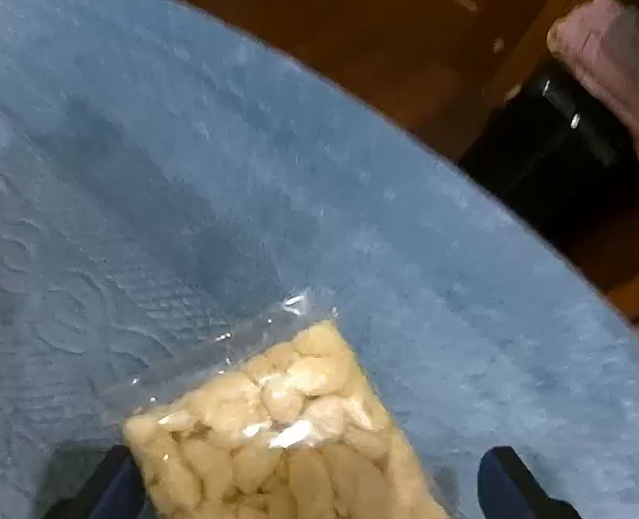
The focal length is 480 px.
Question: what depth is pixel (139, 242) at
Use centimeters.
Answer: ~14 centimeters.

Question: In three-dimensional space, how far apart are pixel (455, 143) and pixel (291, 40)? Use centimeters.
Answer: ~49 centimeters.

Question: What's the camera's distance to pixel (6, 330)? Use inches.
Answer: ~5 inches.

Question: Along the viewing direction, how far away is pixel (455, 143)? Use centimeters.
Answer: ~109 centimeters.

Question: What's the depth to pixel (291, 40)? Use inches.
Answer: ~44 inches.

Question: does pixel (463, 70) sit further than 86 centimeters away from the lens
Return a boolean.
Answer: True

